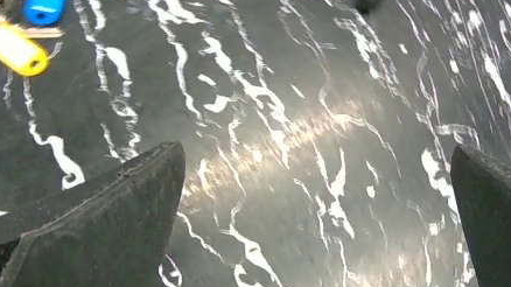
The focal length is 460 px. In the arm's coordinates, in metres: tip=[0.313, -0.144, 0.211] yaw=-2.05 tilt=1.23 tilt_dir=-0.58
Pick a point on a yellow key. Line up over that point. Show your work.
Yellow key: at (2, 40)
Where the gripper would land: (248, 213)
Gap right in the picture ≈ -0.175 m
Gap up in the picture ≈ 0.109 m
Picture right, in the arm's axes = (cos(yaw), sin(yaw)) = (cos(-2.05), sin(-2.05)) = (-0.461, -0.887)
Picture up, in the arm's axes = (-sin(yaw), cos(yaw)) = (0.887, -0.461)
Move = gap right · picture right + gap up · picture up = -0.175 · (-0.461, -0.887) + 0.109 · (0.887, -0.461) = (0.177, 0.105) m
New position = tip + move = (0.313, -0.144) + (0.177, 0.105) = (0.490, -0.039) m
Length of the move = √(0.177² + 0.105²) = 0.206 m
Lined up before moving (within 0.02 m)? 0.206 ≥ 0.02, so no
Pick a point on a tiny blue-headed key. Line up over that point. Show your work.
Tiny blue-headed key: at (44, 2)
Where the gripper would land: (248, 213)
Gap right in the picture ≈ -0.154 m
Gap up in the picture ≈ 0.140 m
Picture right, in the arm's axes = (cos(yaw), sin(yaw)) = (cos(-2.05), sin(-2.05)) = (-0.461, -0.887)
Picture up, in the arm's axes = (-sin(yaw), cos(yaw)) = (0.887, -0.461)
Move = gap right · picture right + gap up · picture up = -0.154 · (-0.461, -0.887) + 0.140 · (0.887, -0.461) = (0.195, 0.072) m
New position = tip + move = (0.313, -0.144) + (0.195, 0.072) = (0.508, -0.072) m
Length of the move = √(0.195² + 0.072²) = 0.208 m
Lined up before moving (within 0.02 m)? 0.208 ≥ 0.02, so no
